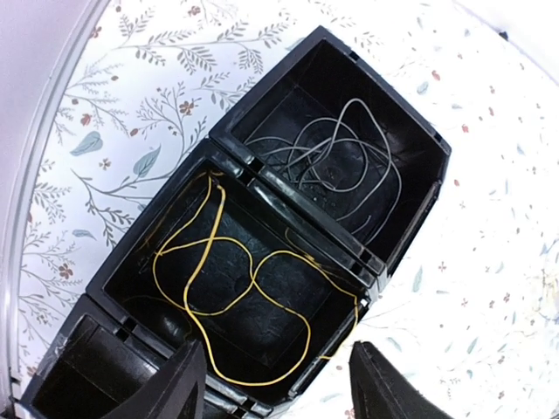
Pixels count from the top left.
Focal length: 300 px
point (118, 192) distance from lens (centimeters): 23
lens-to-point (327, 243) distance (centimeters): 18
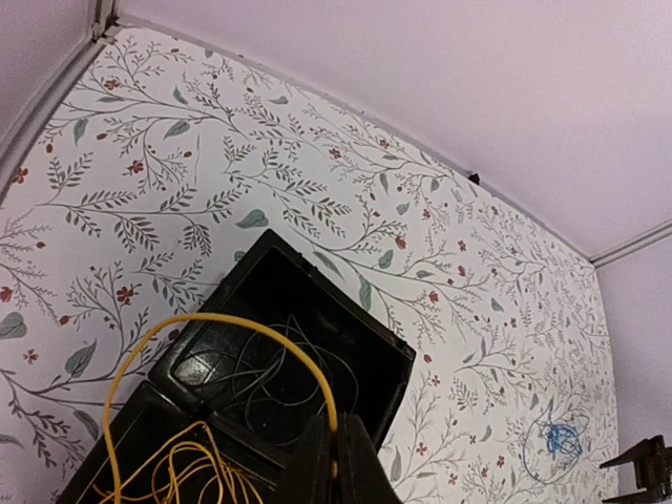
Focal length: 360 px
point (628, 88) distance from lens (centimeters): 37
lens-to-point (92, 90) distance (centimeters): 27
